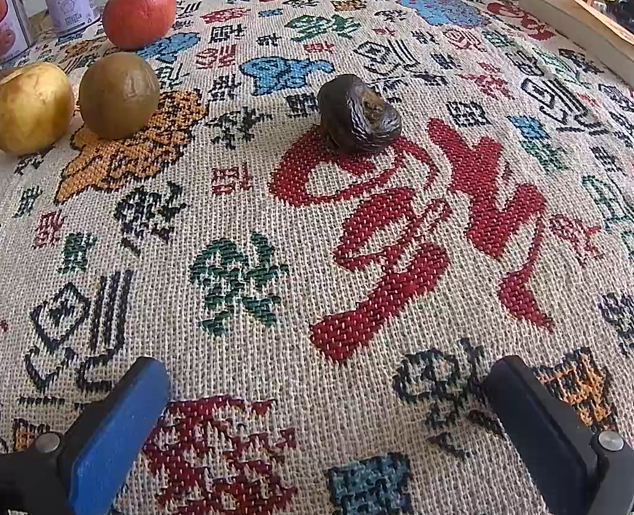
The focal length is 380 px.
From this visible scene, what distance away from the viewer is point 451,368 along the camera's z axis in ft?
0.355

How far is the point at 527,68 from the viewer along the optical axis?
0.738 feet

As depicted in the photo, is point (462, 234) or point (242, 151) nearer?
point (462, 234)

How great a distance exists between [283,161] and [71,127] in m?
0.154

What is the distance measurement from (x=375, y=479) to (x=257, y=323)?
60 mm

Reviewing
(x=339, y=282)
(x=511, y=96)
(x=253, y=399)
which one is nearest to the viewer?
(x=253, y=399)

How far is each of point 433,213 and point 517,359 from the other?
68mm

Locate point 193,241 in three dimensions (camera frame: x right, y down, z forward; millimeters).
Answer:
(-48, -6, 141)

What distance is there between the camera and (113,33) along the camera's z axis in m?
0.239

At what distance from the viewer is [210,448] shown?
0.097 meters

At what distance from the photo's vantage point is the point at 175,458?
94 mm

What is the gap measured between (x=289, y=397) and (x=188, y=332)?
39 millimetres

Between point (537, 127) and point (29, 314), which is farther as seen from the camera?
point (537, 127)

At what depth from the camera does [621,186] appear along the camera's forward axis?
0.153 meters

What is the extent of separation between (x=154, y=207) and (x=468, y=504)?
16.0 cm

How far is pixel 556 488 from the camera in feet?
0.198

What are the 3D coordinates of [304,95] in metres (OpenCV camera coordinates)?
(-0.007, -0.087, 0.192)

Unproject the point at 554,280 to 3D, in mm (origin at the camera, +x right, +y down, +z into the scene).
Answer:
(90, 9, 123)

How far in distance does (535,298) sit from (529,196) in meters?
0.054

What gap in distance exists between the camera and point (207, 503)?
0.087 m

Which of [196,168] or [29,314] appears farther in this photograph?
[196,168]

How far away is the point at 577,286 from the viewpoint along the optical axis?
0.121 metres

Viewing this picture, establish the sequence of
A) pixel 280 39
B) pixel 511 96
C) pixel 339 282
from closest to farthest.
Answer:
1. pixel 339 282
2. pixel 511 96
3. pixel 280 39
